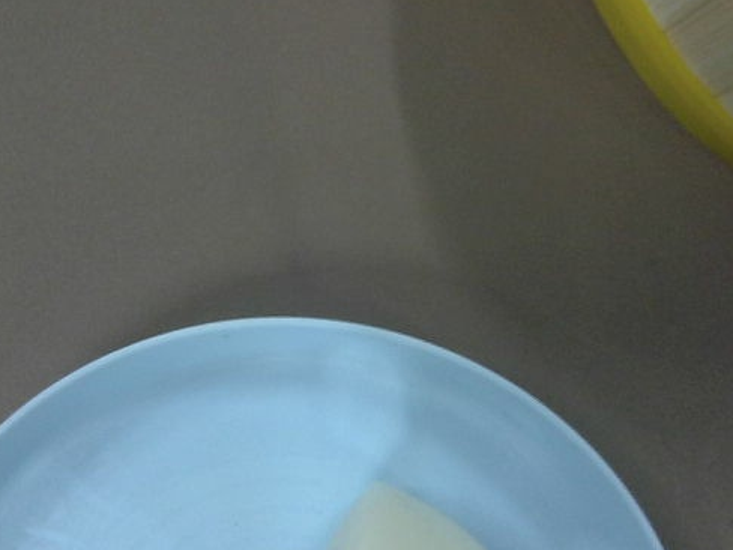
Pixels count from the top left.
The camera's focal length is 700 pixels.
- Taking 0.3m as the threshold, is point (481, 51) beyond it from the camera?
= Nope.
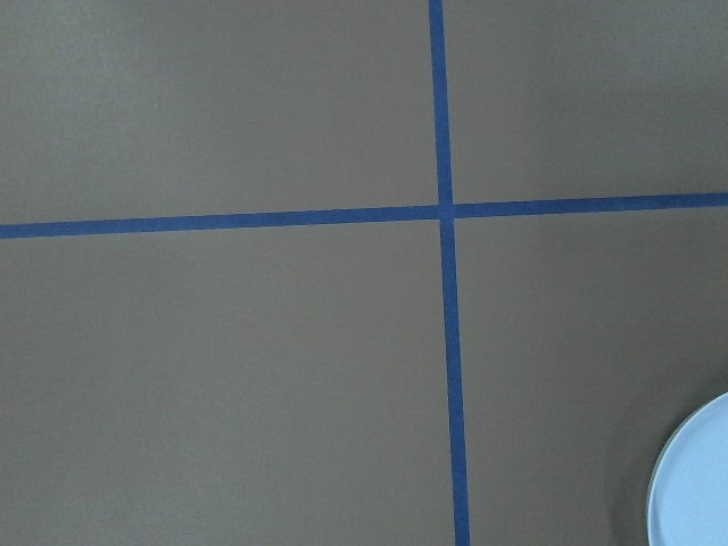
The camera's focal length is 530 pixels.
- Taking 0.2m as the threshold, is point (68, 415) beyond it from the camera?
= Yep.
